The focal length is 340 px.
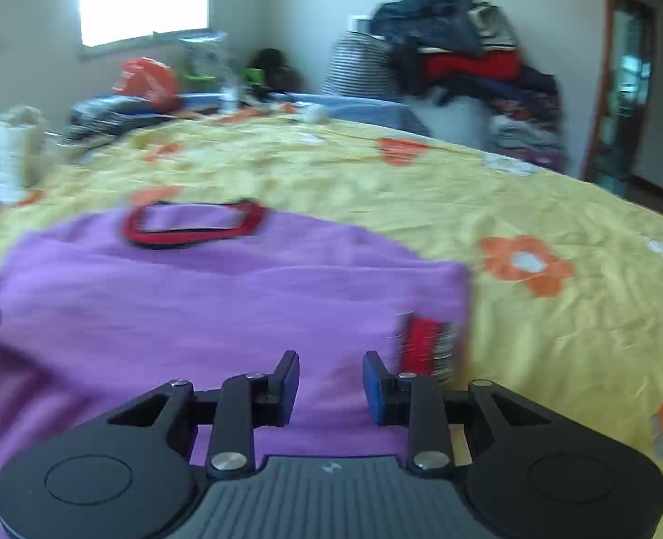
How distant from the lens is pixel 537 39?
147.2cm

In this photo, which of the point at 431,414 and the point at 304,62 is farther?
the point at 304,62

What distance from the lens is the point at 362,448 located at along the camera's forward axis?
0.147 meters

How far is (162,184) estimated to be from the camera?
1.398 ft

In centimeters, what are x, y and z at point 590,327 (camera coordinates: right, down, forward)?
(20.3, 4.4, 21.2)

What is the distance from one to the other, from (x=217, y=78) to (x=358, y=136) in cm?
200.3

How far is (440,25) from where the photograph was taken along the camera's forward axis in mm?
1432

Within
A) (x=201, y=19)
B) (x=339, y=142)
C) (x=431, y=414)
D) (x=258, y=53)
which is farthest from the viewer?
(x=258, y=53)

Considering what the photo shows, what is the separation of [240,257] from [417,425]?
228 millimetres

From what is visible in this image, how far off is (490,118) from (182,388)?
1.966 m

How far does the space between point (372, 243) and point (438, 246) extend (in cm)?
6.4

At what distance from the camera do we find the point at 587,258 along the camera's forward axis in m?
0.287

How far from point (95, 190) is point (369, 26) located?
7.198 feet

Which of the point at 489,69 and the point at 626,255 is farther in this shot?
the point at 489,69

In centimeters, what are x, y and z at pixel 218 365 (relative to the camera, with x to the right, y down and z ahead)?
(-6.5, 5.5, 18.5)

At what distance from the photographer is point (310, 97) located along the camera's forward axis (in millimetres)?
1004

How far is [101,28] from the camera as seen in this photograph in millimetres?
1404

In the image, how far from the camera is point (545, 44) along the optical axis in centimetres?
146.4

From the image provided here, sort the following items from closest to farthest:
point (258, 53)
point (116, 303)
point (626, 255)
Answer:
point (116, 303) < point (626, 255) < point (258, 53)

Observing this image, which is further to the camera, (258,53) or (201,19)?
(258,53)

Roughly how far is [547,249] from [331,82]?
1.847 meters

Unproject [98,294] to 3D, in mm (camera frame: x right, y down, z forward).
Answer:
(-188, 19, 232)

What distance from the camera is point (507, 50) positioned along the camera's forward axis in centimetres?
135.8
